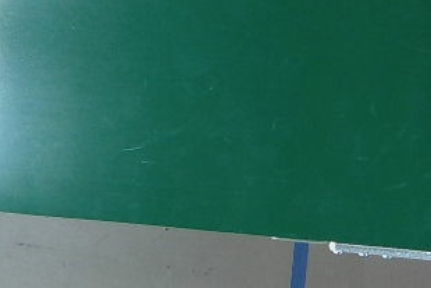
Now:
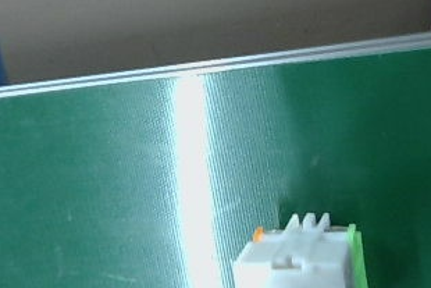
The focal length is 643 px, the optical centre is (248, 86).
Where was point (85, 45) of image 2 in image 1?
out of view
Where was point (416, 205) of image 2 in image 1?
[230, 54]
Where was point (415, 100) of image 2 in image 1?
out of view
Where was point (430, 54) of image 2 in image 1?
out of view
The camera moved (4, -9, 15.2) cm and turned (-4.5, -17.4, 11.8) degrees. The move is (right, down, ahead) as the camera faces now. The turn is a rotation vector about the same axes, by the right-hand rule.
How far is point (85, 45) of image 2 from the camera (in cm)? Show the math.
Same point in image 1: out of view, so can't triangulate
Depth ≈ 28.7 cm
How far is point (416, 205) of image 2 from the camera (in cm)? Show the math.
Same point in image 1: (230, 54)
Lens distortion: small
Corrected for the turn = (230, 54) rotated by (4.5, 17.4, -11.8) degrees = (417, -15)
Shift in y = -15 - 205 = -220 px
Pixels from centre = -15 - 86 = -101 px
Depth = (focal length * move down - pixels from centre * move ahead) / shift = (643 * (-9) - (-101) * 15.2) / (-220) = (-5787 - (-1535.2)) / (-220) = -4251.8 / (-220) = 19.3 cm
